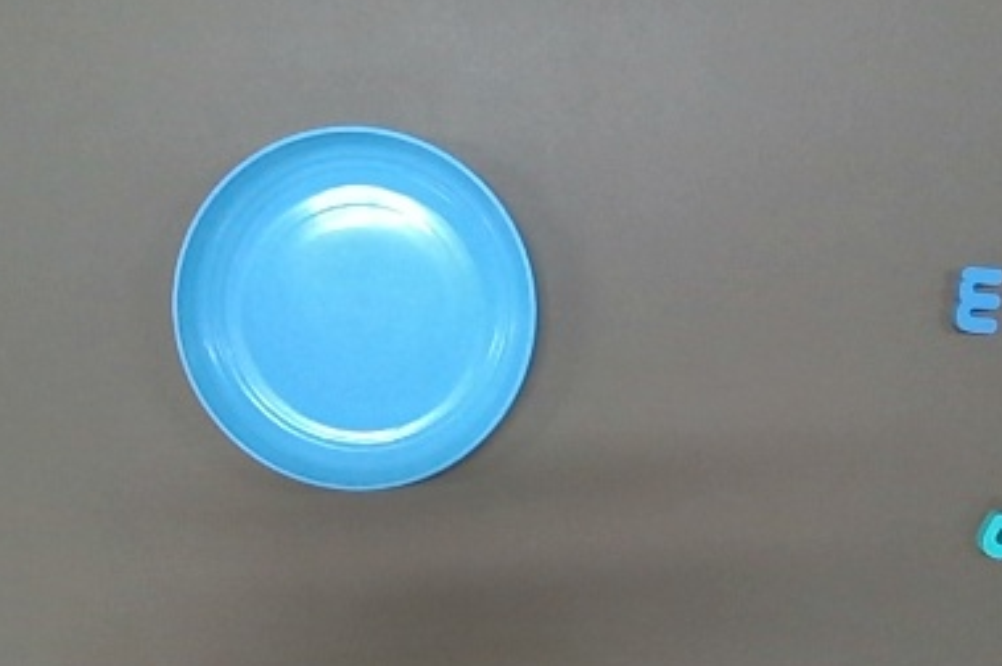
The depth of the blue plate @ (355, 284) is 572 mm.
The span of the blue plate @ (355, 284) from edge to edge is 197 mm.
